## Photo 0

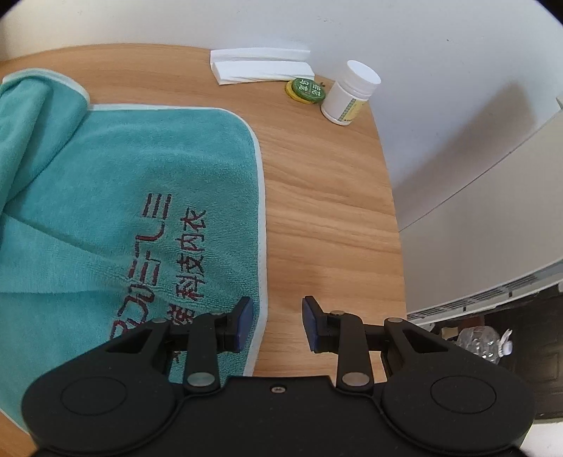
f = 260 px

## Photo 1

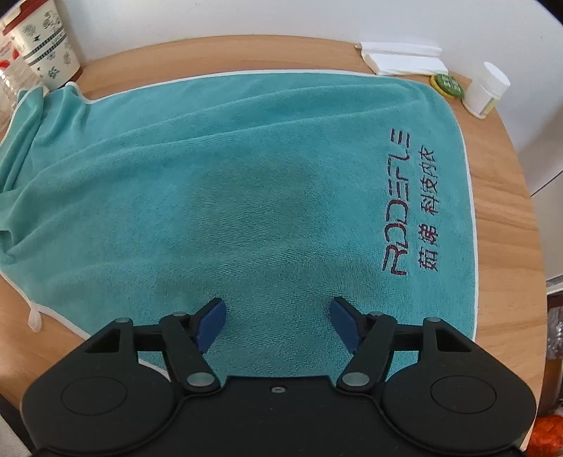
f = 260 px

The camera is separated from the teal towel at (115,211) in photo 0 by 0.171 metres.
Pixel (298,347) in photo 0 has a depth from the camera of 0.180 metres.
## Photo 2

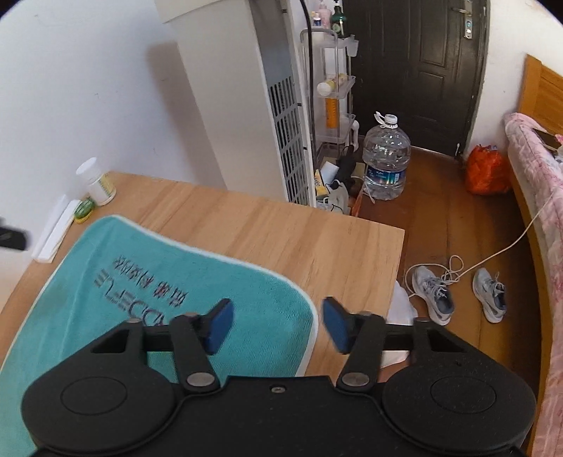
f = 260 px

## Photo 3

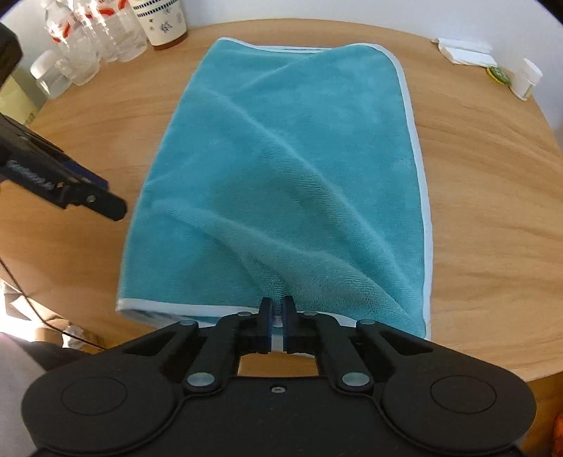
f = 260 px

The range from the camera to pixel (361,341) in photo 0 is 0.075 metres.
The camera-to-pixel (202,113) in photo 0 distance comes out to 0.230 metres.
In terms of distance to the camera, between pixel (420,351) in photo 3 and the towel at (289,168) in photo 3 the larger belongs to the towel at (289,168) in photo 3.
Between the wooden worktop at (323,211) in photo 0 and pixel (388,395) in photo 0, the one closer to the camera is pixel (388,395) in photo 0.
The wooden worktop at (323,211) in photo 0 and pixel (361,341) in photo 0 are 0.173 metres apart.
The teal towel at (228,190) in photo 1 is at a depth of 0.182 metres.
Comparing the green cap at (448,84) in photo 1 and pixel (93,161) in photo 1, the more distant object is the green cap at (448,84) in photo 1.
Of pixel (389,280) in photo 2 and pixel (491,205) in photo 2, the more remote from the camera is pixel (491,205) in photo 2.
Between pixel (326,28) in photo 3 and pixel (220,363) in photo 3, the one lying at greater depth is pixel (326,28) in photo 3.
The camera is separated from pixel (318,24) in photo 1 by 0.260 metres.
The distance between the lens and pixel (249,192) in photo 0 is 0.215 metres.
